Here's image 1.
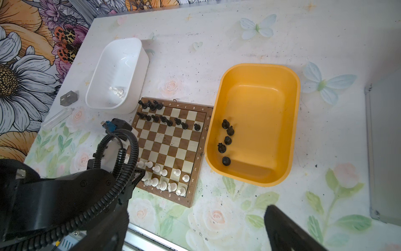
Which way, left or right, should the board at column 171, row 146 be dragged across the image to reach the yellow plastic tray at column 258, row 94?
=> right
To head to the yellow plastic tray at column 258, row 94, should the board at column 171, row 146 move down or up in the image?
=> up
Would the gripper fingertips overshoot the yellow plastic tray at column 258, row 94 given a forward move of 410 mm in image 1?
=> yes
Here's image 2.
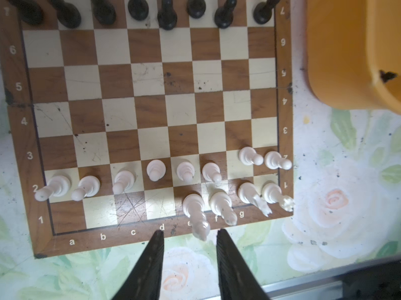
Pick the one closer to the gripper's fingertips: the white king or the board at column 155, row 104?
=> the white king
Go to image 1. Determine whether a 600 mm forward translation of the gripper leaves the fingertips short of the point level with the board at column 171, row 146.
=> no
